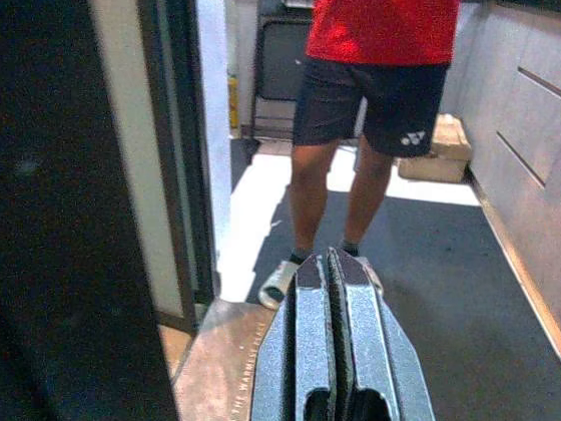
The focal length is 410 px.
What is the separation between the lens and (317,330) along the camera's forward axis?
0.079 m

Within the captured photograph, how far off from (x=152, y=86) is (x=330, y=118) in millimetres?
428

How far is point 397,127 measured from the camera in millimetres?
1069

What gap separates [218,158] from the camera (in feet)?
3.864

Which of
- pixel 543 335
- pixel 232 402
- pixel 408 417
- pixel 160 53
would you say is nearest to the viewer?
pixel 408 417

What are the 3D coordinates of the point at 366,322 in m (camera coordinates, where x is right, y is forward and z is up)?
(0.016, 0.079, -0.022)

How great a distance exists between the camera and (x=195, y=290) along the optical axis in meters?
1.234

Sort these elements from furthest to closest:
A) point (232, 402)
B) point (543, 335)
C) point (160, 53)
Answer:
point (543, 335)
point (232, 402)
point (160, 53)

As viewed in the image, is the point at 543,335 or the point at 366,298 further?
the point at 543,335

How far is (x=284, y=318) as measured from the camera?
0.283ft

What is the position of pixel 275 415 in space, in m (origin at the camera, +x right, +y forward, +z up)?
(-0.001, 0.069, -0.035)

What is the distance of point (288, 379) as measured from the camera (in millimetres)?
75

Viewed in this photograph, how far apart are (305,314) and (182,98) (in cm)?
93.0

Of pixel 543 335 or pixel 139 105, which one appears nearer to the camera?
pixel 139 105

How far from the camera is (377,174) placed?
1.204 metres

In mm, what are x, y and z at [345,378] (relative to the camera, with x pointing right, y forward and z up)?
(12, 73, -30)

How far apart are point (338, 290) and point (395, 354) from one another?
18mm

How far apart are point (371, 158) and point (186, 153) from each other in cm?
52.2

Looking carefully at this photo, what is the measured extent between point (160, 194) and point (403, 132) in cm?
63.3

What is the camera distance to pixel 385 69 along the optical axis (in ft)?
3.224

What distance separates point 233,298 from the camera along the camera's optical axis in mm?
1287

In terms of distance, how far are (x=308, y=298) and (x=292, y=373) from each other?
0.016m
